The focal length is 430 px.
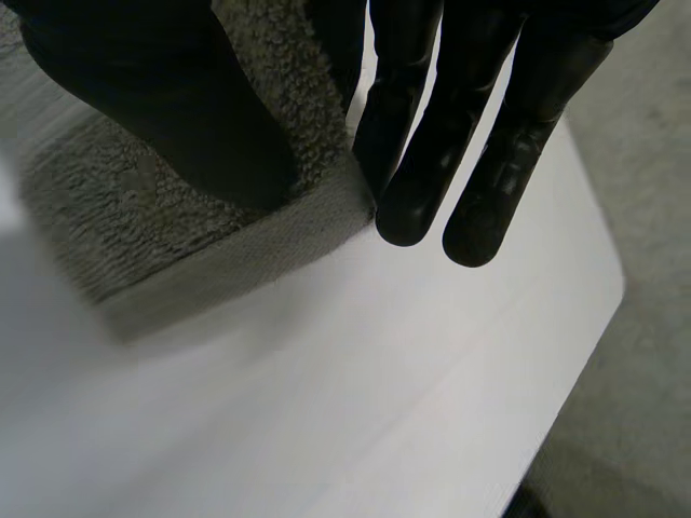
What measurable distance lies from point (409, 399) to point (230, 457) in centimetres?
13.7

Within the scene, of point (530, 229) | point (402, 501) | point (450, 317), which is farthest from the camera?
point (530, 229)

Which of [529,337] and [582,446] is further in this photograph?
[582,446]

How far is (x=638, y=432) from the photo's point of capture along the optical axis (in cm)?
74.2

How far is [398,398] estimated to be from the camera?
11.47 inches

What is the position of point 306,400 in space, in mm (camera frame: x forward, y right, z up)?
(245, -21, -84)

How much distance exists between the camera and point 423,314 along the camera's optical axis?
0.324 meters

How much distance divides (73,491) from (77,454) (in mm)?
13

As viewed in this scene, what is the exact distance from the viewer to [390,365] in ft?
0.957

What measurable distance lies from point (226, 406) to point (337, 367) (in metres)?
0.076

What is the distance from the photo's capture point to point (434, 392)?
0.316 metres

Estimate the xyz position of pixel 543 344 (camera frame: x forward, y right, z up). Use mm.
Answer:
(444, 212, -94)

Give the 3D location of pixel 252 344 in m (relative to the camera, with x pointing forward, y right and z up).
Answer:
(0.230, -0.048, -0.048)

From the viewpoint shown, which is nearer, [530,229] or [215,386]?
[215,386]

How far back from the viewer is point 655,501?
765mm

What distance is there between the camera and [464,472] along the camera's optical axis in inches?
12.68

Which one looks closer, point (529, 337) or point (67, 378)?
point (67, 378)

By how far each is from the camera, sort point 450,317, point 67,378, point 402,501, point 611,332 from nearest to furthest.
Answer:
1. point 67,378
2. point 402,501
3. point 450,317
4. point 611,332

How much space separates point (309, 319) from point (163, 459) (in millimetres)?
105

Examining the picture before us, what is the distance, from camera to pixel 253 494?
0.692ft

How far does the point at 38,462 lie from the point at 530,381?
39.2 centimetres

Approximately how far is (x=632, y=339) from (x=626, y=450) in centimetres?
23.1

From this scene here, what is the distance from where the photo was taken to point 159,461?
186mm
